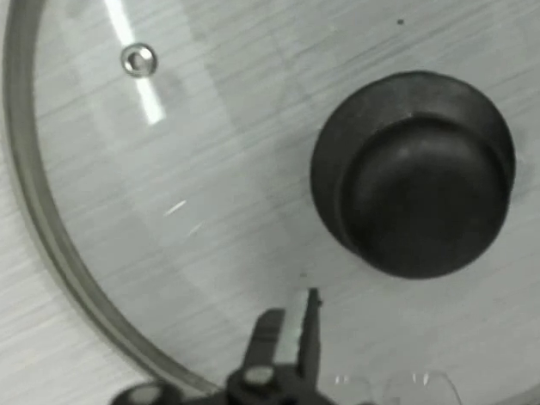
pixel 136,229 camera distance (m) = 0.260
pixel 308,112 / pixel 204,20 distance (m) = 0.047
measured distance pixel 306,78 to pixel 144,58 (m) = 0.057
